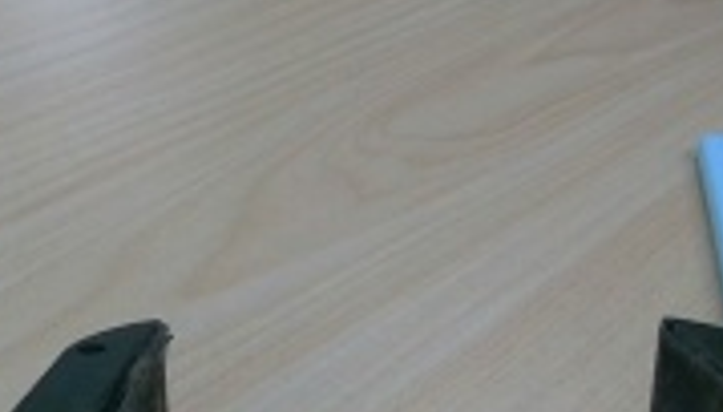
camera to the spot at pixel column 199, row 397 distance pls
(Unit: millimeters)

Around 173 mm

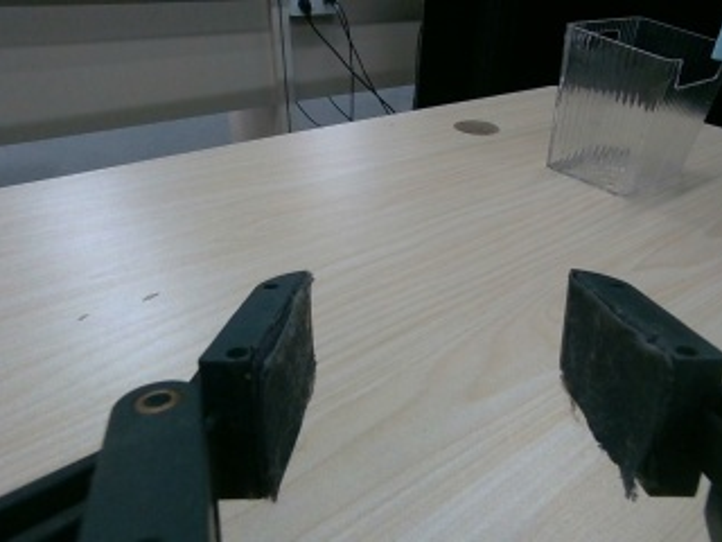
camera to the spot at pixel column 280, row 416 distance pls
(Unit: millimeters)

Around 80 mm

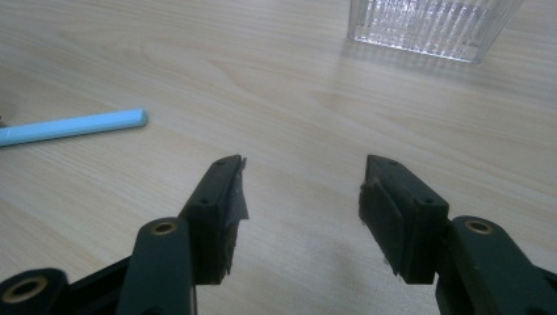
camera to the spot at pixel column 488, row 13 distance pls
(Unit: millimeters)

Around 176 mm

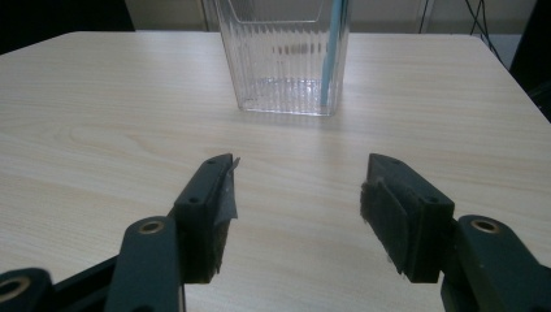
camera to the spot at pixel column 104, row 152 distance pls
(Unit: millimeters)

Around 250 mm

